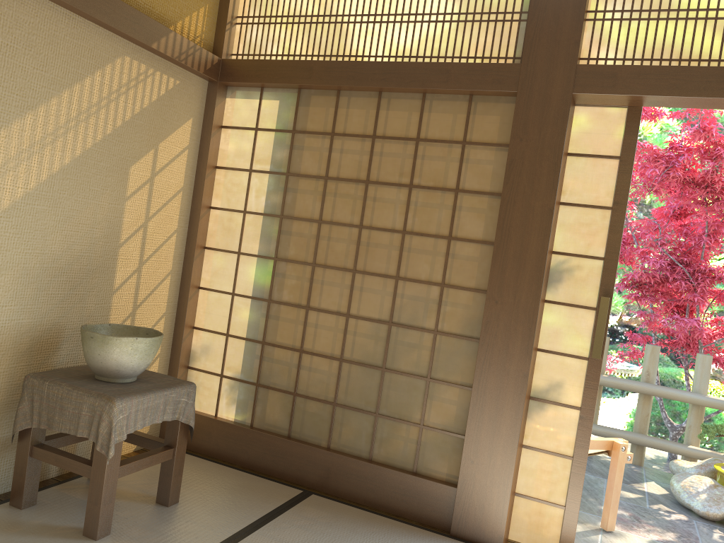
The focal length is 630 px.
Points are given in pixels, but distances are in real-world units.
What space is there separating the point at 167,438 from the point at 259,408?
772 mm

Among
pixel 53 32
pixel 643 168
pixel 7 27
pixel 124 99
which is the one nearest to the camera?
pixel 7 27

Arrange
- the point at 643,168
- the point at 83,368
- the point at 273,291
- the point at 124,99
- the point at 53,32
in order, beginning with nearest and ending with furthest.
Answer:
1. the point at 53,32
2. the point at 83,368
3. the point at 124,99
4. the point at 273,291
5. the point at 643,168

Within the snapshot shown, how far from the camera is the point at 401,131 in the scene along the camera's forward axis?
11.1ft

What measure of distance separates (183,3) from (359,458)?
8.87 feet

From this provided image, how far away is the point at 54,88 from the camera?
283cm

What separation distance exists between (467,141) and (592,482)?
2.90 m

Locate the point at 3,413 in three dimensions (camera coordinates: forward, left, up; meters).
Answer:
(2.83, 1.62, -0.64)

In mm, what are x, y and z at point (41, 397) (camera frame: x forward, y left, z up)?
(2687, 1374, -541)

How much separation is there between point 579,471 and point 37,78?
122 inches

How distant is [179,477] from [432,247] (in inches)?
67.0

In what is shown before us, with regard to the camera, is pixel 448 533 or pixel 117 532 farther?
pixel 448 533

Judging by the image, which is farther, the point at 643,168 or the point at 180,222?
the point at 643,168

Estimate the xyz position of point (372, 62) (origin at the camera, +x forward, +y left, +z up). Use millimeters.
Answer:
(3379, -59, 1126)

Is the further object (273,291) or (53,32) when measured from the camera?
(273,291)

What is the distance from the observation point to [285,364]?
11.9 ft

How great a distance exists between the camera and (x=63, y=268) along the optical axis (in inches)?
119

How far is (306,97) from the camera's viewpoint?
11.9ft

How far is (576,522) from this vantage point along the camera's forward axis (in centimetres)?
308

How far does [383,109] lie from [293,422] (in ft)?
6.02

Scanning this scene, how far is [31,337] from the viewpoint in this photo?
115 inches

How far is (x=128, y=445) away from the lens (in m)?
3.61

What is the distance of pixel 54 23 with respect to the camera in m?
2.78
